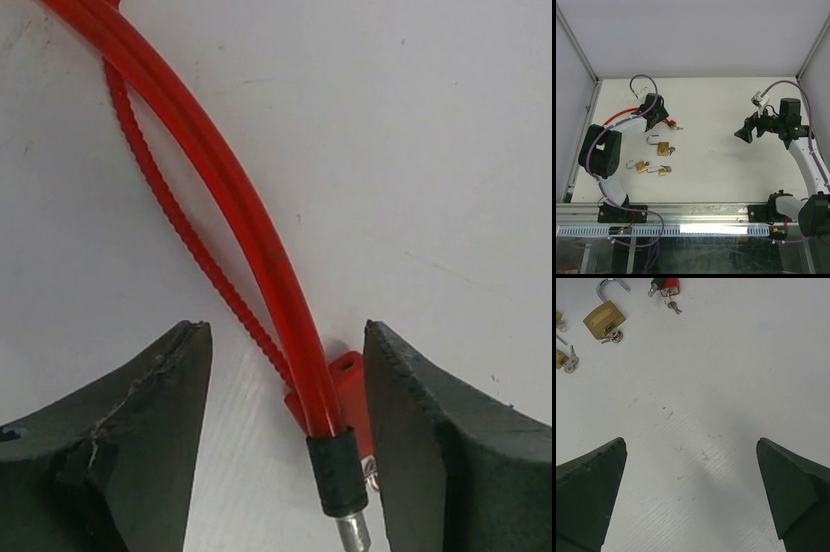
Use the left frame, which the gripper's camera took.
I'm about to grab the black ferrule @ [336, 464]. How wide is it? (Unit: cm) The black ferrule @ [336, 464]: about 1.5 centimetres.
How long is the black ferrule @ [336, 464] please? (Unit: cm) Approximately 2.6 centimetres.
